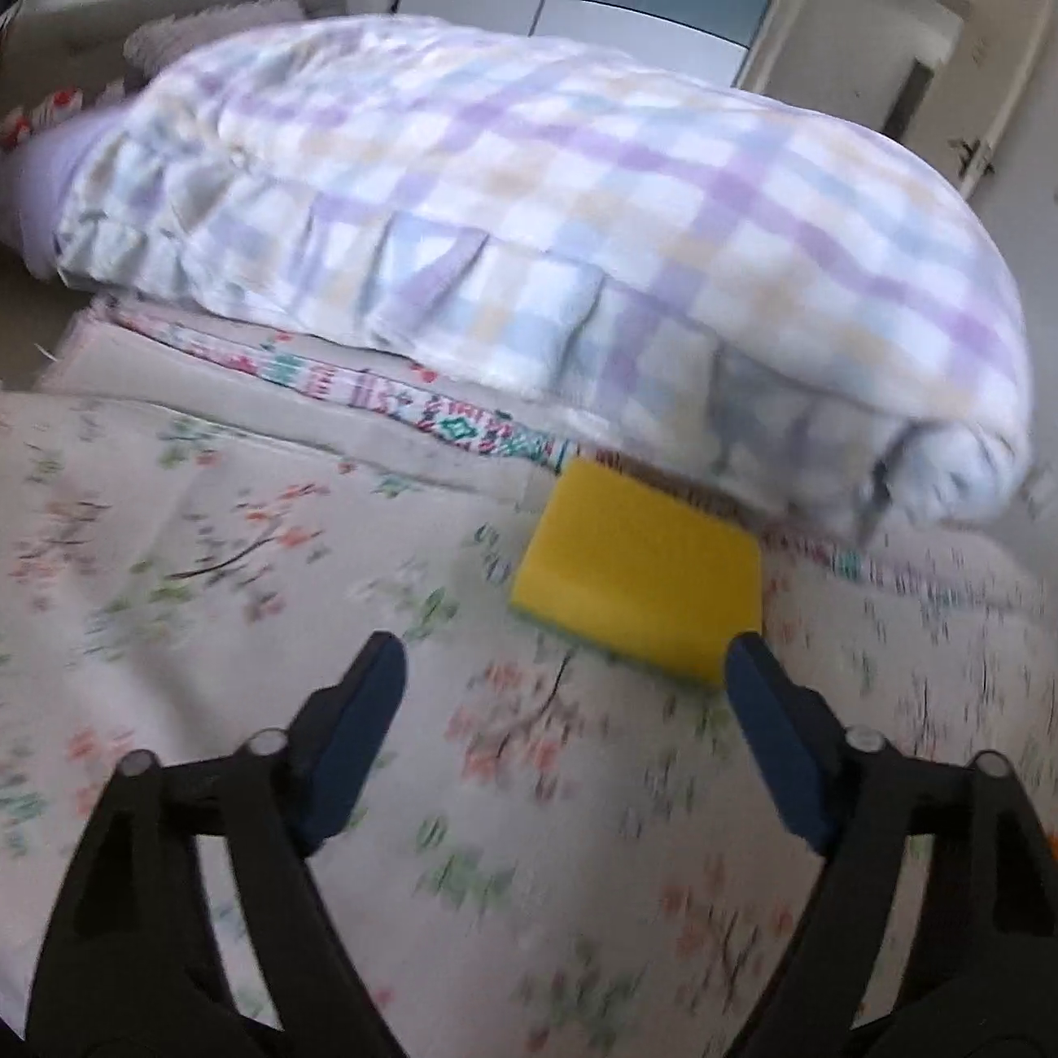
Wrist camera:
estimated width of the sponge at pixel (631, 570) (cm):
6
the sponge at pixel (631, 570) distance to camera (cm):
16
